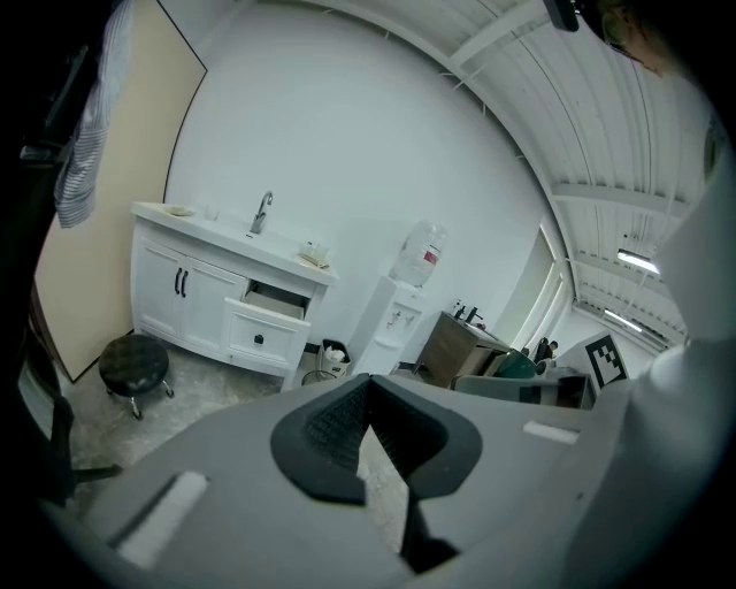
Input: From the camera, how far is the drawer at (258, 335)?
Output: approx. 506 millimeters
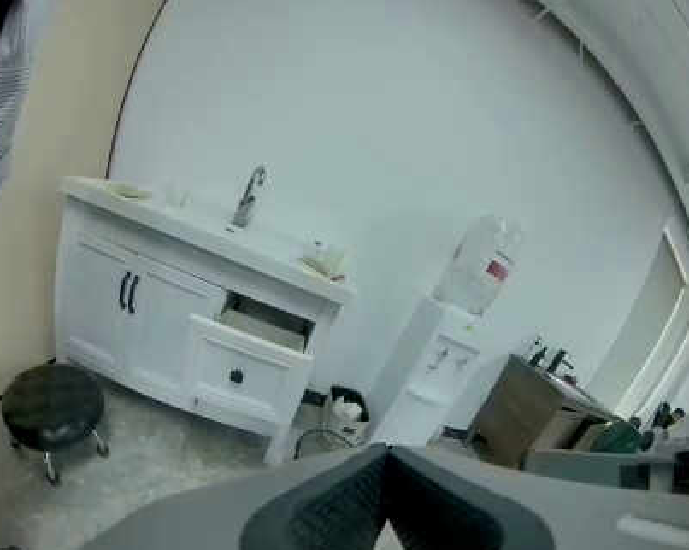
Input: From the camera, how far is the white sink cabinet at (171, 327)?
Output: approx. 731 millimeters
